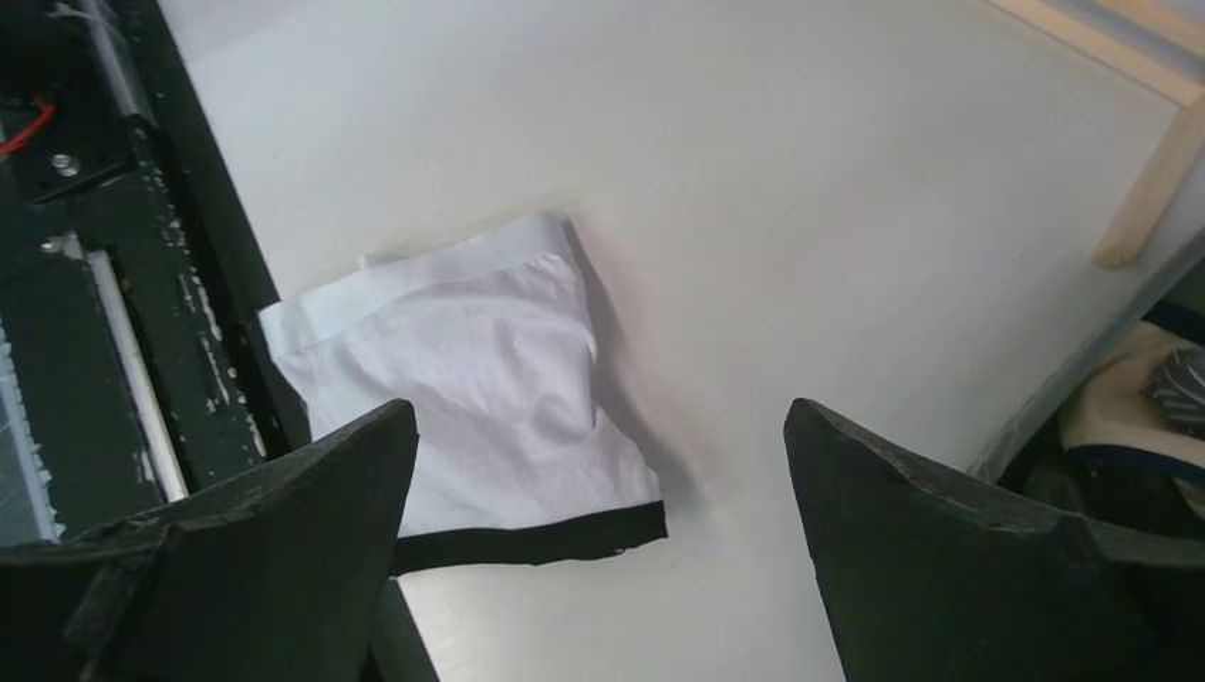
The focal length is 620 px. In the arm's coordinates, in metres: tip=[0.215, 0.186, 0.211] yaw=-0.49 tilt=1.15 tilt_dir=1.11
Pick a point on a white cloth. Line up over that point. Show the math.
White cloth: pixel (449, 330)
Where the gripper would land: (624, 456)
Error right in the picture ~ -0.096 m
Error up in the picture ~ 0.070 m
Picture right, in the arm's axes = (cos(yaw), sin(yaw)) = (cos(-0.49), sin(-0.49)) = (0.882, -0.471)
Picture up, in the arm's axes = (-sin(yaw), cos(yaw)) = (0.471, 0.882)
Move = error right * picture right + error up * picture up = -0.096 * (0.882, -0.471) + 0.070 * (0.471, 0.882) = (-0.052, 0.107) m
Goal = tip + move = (0.215, 0.186) + (-0.052, 0.107) = (0.163, 0.293) m
Distance to move = sqrt((-0.052)**2 + 0.107**2) = 0.119 m
Lined up before the move (within 0.02 m)? 0.119 >= 0.02, so no
